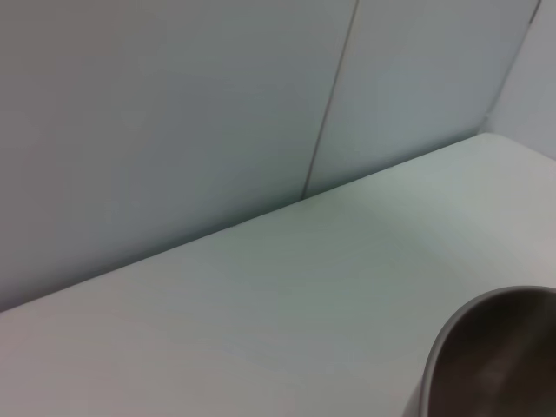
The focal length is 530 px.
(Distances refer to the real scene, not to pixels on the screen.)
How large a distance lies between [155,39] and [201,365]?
0.695 feet

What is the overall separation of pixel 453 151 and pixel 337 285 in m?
0.369

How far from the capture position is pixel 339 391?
1.150ft

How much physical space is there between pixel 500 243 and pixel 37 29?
1.513ft

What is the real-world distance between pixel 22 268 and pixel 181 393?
0.142 m

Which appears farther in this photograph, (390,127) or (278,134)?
(390,127)

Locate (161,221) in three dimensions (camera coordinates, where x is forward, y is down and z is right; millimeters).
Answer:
(432, 8, -90)

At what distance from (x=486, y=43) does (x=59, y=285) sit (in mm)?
568

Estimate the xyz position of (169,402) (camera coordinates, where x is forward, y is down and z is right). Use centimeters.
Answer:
(32.0, 11.5, -6.1)

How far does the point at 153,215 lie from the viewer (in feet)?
1.384

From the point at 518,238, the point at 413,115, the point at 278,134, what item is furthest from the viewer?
the point at 413,115

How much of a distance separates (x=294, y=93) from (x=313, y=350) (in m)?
0.217

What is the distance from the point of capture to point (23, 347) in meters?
0.333

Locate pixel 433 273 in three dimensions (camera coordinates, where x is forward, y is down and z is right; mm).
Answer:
(479, 56, 146)

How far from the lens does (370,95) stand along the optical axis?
1.781 ft

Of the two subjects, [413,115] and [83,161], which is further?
[413,115]

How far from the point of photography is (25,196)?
0.339m

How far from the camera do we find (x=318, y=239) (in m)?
0.489

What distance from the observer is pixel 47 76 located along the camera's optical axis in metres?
0.306

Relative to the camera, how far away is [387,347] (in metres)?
0.392

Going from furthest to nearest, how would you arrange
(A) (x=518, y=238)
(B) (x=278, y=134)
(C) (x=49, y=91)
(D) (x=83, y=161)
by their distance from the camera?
(A) (x=518, y=238)
(B) (x=278, y=134)
(D) (x=83, y=161)
(C) (x=49, y=91)

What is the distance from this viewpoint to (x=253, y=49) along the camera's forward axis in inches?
15.61
